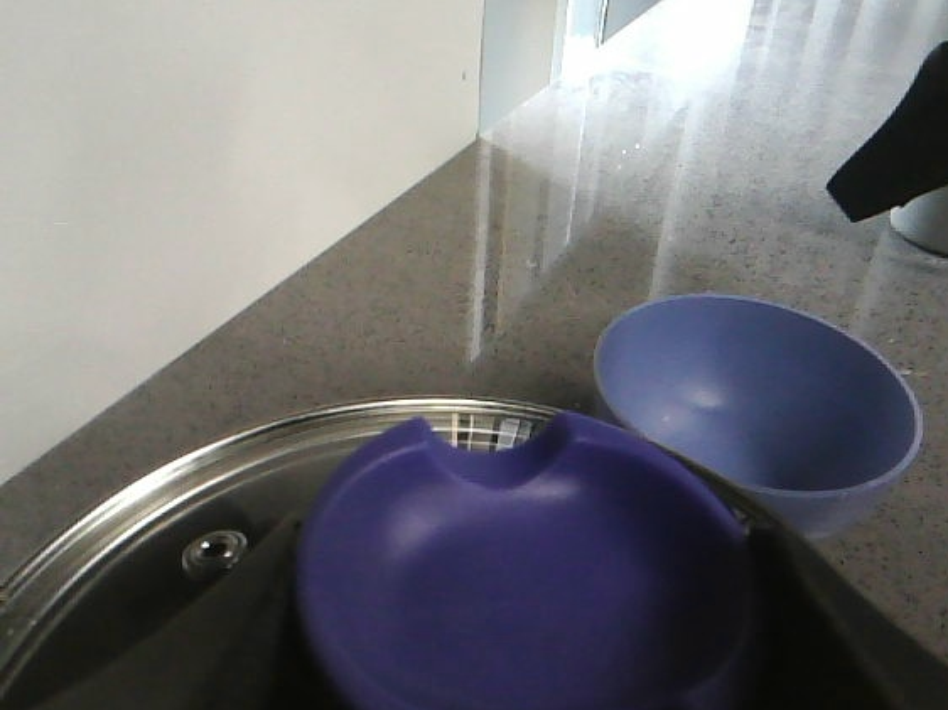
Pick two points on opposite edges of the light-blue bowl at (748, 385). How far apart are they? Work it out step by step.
True size ≈ 14.9 cm
Edges: (623, 315), (900, 476)
Apparent size = √((900 − 623)² + (476 − 315)²) = 320 px
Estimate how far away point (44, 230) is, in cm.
35.7
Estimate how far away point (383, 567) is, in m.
0.10
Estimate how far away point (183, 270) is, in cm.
44.5
